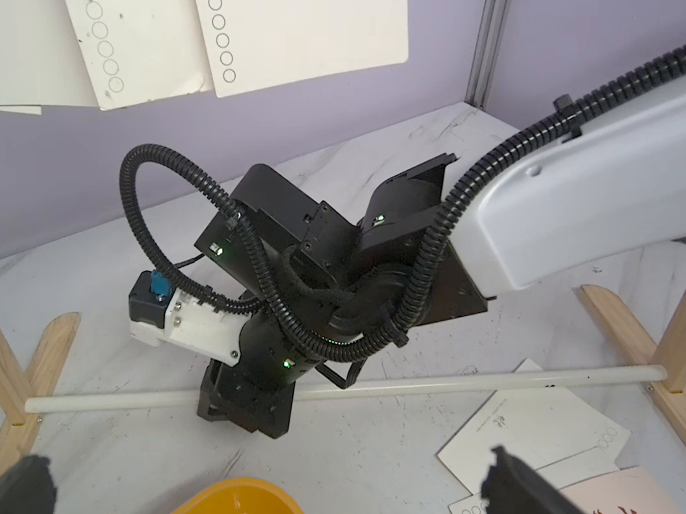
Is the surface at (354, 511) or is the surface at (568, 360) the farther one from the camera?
The surface at (568, 360).
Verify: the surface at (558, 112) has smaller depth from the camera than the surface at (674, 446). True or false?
True.
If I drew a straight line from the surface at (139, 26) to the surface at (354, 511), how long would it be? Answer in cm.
35.0 centimeters.
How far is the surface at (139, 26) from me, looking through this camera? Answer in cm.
19.4 centimeters.
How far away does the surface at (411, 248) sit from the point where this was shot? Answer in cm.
22.6 centimeters.
